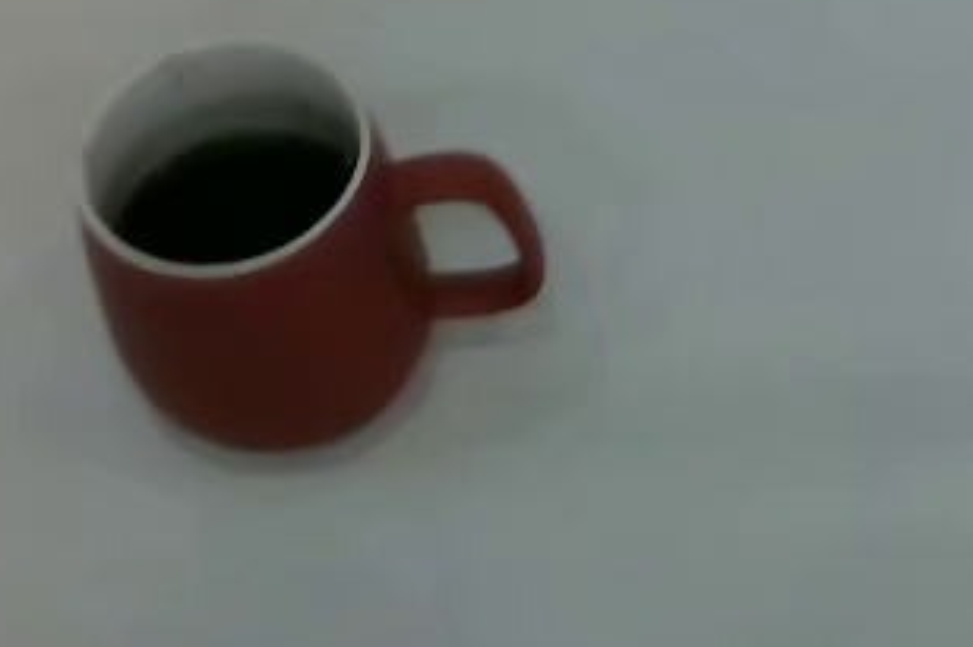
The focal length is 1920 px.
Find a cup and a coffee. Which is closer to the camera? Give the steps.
Cup: at (260, 304), depth ~ 50.9 cm
Coffee: at (235, 203), depth ~ 56.3 cm
Comparison: 50.9 < 56.3
Closer: cup
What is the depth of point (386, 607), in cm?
54.8
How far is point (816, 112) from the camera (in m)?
0.635
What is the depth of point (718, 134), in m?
0.631
